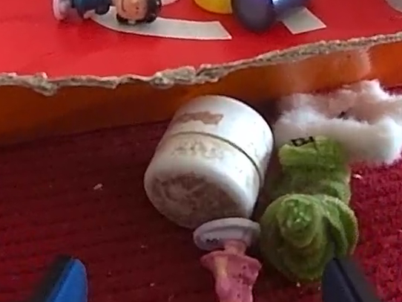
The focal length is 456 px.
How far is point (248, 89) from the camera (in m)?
0.15
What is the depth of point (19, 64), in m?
0.19
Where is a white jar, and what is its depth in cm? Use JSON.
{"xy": [210, 167], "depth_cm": 12.7}
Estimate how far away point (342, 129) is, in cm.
14.5
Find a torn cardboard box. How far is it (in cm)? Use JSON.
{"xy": [25, 107], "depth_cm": 13.5}
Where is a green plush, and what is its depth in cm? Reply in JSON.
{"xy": [306, 226], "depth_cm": 12.2}
